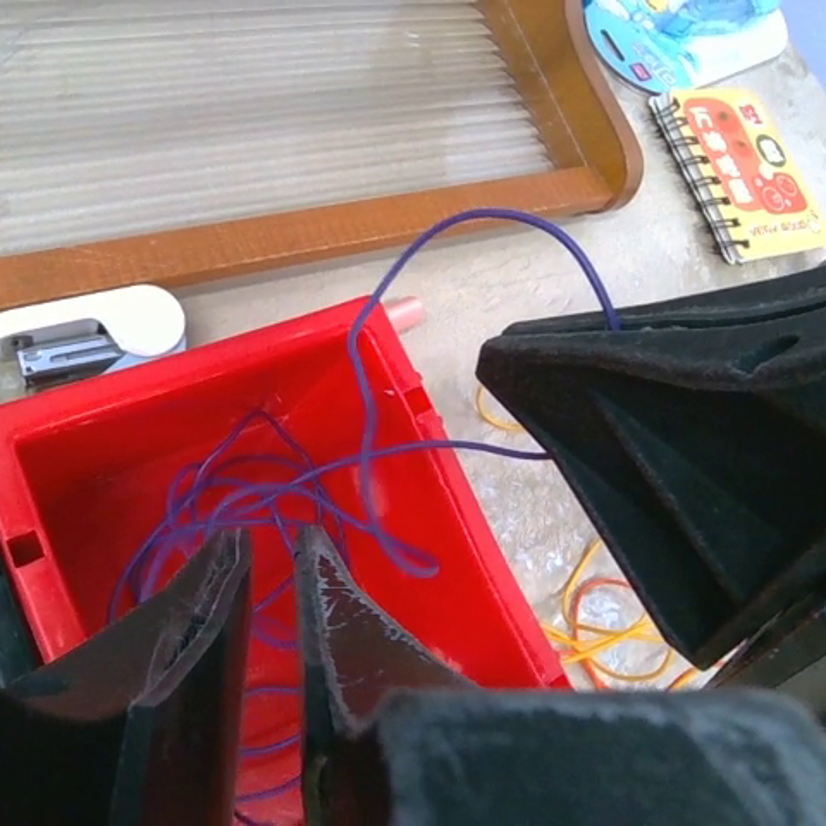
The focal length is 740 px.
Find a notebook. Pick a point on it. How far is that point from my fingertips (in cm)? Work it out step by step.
Where the fingertips would meet: at (271, 545), depth ≈ 14.8 cm
Notebook: at (727, 147), depth ≈ 40.2 cm
Ahead = object depth - fingertip depth = 40.2 - 14.8 = 25.4 cm
Right of the fingertips ≈ 23.6 cm
Down from the fingertips ≈ -17.4 cm
Straight-line distance = √(ahead² + right² + down²) = √(25.4² + 23.6² + (-17.4)²) = 38.8 cm
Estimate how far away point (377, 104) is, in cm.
34.8
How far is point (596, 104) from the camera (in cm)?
33.9
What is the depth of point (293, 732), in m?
0.248
